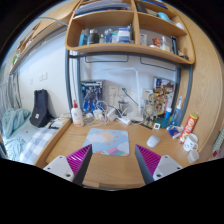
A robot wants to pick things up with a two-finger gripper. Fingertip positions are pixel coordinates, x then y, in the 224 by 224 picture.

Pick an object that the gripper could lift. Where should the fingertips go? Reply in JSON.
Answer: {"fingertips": [[148, 138], [158, 145]]}

